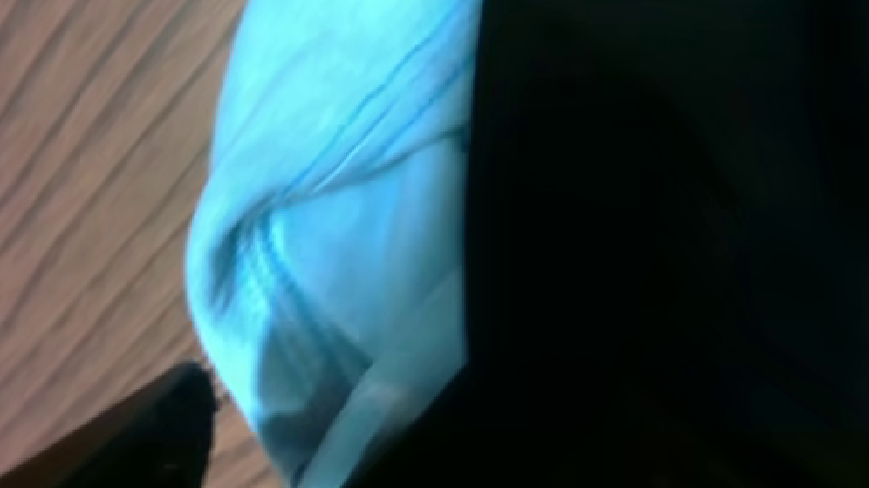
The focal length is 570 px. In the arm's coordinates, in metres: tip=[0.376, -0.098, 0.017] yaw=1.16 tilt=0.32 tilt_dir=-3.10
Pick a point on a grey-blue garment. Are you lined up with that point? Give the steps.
Grey-blue garment: pixel (323, 251)
Where the gripper would land: (415, 373)
Error right in the image: about -0.020 m
Error up in the image: about 0.019 m
Image right, in the arm's axes = (cos(yaw), sin(yaw)) = (cos(1.16), sin(1.16)) = (0.399, 0.917)
Image up, in the arm's axes = (-sin(yaw), cos(yaw)) = (-0.917, 0.399)
Move = error right * image right + error up * image up = -0.020 * (0.399, 0.917) + 0.019 * (-0.917, 0.399) = (-0.025, -0.011) m
New position = tip + move = (0.376, -0.098) + (-0.025, -0.011) = (0.351, -0.109) m
Length of the move = sqrt((-0.025)^2 + (-0.011)^2) = 0.027 m
Lined up (within 0.02 m)? 0.027 >= 0.02, so no
